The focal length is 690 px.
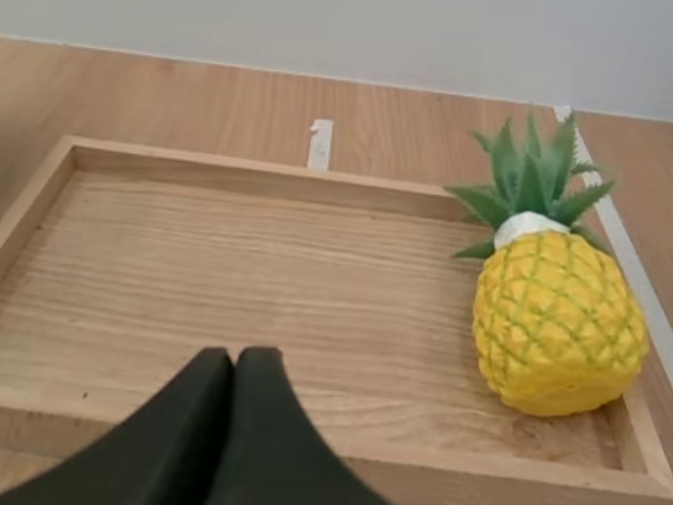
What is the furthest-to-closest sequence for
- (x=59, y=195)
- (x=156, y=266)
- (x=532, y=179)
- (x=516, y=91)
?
(x=516, y=91)
(x=59, y=195)
(x=156, y=266)
(x=532, y=179)

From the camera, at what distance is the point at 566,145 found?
0.941 feet

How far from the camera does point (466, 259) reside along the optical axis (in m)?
0.331

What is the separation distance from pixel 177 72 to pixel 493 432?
0.318 metres

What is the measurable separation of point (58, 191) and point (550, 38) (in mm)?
322

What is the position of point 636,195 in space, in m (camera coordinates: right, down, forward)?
(0.175, -0.034, 0.406)

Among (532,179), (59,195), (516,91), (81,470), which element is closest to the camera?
(81,470)

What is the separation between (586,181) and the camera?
41.2cm

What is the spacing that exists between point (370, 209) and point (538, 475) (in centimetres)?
15.9

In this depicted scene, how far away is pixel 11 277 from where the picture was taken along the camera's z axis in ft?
0.935

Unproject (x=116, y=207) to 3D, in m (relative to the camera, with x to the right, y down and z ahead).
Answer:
(-0.105, -0.022, 0.327)

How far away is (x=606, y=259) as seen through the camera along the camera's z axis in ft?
0.839

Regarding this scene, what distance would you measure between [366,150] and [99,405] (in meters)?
0.232

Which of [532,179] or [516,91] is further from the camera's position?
[516,91]

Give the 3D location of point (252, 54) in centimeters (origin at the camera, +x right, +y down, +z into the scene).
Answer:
(-5.8, -13.7, 46.7)

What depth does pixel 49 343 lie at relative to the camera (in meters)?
0.263

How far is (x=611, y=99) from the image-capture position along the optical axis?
0.476 metres

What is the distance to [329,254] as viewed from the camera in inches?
12.67

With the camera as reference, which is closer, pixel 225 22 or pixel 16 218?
pixel 16 218

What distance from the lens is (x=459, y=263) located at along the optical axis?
0.328 metres

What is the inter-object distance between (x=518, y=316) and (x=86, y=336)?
16.1 cm

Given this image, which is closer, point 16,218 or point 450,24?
point 16,218

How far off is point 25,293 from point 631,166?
1.153 feet
